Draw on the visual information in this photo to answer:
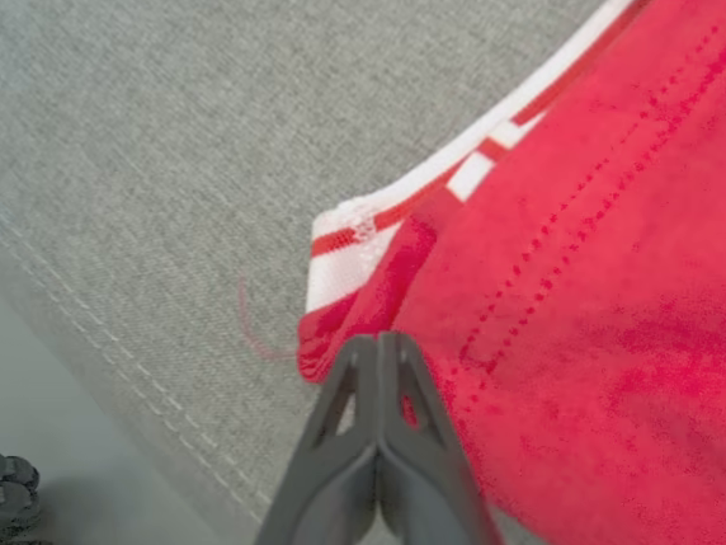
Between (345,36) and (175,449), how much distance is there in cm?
10.2

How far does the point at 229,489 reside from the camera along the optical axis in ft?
0.448

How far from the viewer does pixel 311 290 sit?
0.129 meters

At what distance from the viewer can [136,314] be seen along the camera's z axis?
0.148 m

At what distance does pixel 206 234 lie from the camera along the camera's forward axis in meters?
0.144

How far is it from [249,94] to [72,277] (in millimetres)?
64

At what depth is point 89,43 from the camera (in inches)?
6.44

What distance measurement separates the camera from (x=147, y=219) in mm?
150

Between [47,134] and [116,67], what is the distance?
1.00 inches

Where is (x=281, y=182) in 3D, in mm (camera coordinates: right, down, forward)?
(-18, -20, 141)

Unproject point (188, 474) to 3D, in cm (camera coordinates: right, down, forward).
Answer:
(-4.0, 4.7, 14.1)

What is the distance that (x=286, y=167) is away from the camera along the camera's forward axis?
0.463 feet

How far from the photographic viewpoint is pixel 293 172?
140 millimetres

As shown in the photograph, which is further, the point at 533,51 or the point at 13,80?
the point at 13,80

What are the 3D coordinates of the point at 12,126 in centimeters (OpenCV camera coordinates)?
(-9.4, -3.9, 16.7)

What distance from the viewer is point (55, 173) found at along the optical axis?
16.0cm

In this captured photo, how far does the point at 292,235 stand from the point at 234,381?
1.38 inches
